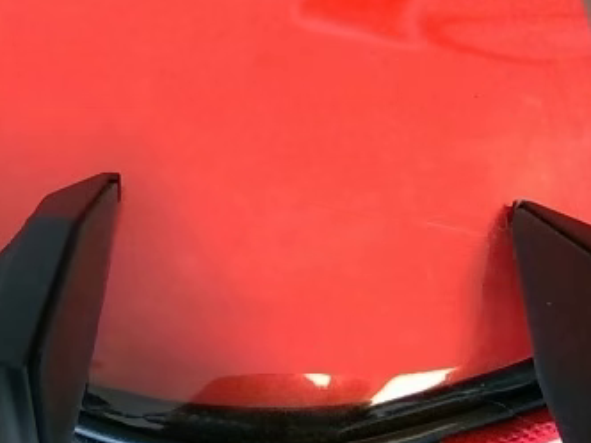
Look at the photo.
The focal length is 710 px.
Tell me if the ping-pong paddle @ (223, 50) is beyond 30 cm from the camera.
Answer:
no
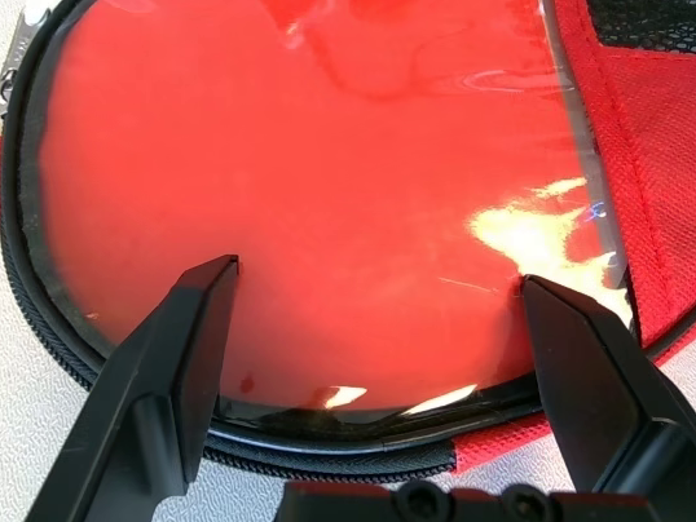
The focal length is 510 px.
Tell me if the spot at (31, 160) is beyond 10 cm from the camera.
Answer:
yes
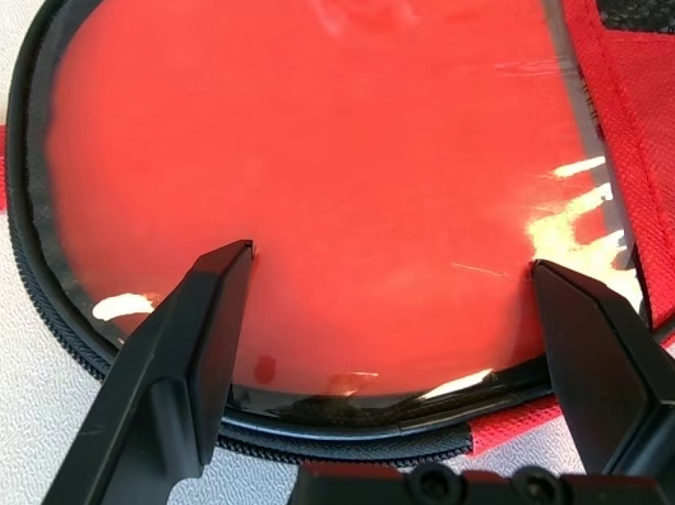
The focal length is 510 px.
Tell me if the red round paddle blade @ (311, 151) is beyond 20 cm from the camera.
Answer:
no
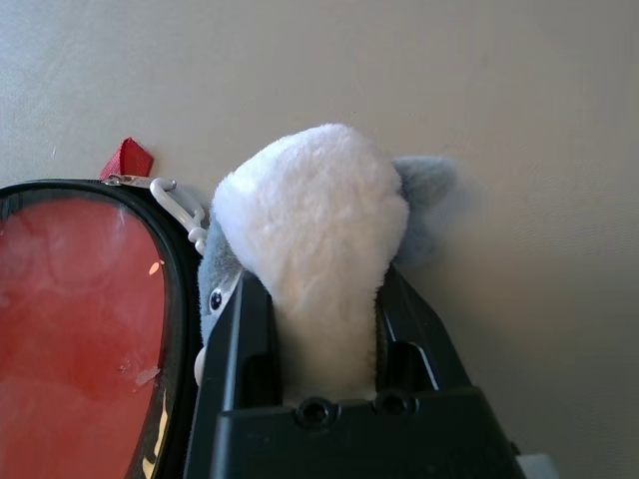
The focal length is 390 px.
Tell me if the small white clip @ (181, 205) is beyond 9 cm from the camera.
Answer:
yes
